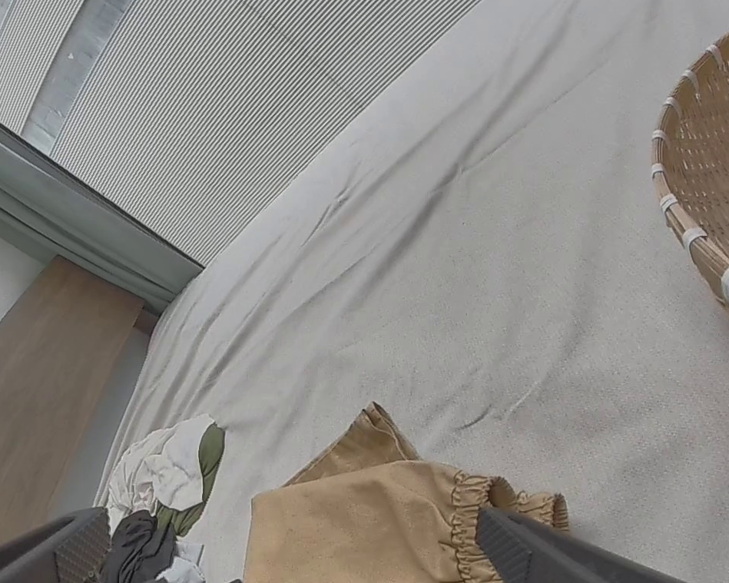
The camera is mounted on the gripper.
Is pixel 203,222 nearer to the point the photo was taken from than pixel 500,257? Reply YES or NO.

NO.

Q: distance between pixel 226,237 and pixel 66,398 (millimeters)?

777 mm.

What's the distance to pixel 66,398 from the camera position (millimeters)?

932 mm.

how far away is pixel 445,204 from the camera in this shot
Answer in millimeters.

483 mm.

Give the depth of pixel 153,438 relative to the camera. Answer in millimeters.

608 mm.

